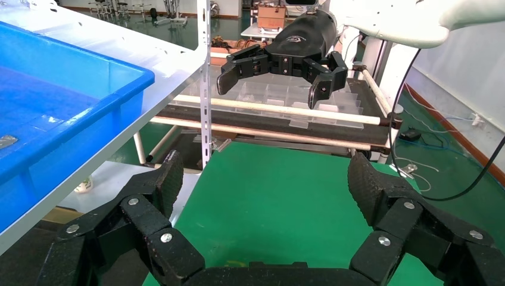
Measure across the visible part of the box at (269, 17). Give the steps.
True span ≈ 30.6 cm
Opposite edges: (258, 17), (284, 17)
Apparent span = 284 - 258 = 26 px
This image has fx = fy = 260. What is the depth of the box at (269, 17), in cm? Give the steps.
Depth = focal length * true span / apparent span = 260 * 30.6 / 26 = 306.0 cm
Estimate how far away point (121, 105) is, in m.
0.33
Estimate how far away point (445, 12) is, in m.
0.46
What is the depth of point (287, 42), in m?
0.33
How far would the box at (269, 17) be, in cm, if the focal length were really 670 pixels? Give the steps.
Depth = focal length * true span / apparent span = 670 * 30.6 / 26 = 788.5 cm
